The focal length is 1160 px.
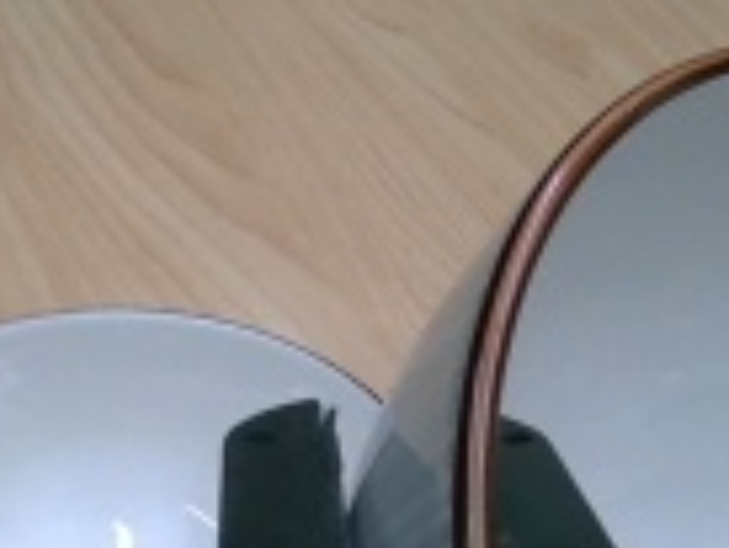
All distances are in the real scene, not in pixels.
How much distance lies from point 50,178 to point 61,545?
0.591 feet

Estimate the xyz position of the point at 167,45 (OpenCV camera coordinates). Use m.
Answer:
(-0.074, -0.084, 0.438)

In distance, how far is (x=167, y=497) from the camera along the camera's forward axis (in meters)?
0.227

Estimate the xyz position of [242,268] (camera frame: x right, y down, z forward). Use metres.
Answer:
(-0.039, -0.001, 0.363)

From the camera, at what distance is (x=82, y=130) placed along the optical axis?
394 mm

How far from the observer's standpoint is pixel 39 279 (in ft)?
1.119

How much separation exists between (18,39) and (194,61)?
6.3 centimetres

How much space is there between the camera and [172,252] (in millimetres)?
362

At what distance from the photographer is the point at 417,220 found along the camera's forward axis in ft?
1.302

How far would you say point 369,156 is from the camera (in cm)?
41.6

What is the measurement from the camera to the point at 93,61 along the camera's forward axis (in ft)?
1.384

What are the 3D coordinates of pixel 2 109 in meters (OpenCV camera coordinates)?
(-0.123, -0.055, 0.392)

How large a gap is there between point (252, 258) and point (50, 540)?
6.31 inches

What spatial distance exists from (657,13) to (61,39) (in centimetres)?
26.2

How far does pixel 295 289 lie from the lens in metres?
0.361

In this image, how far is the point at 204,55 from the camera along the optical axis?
43.8 centimetres
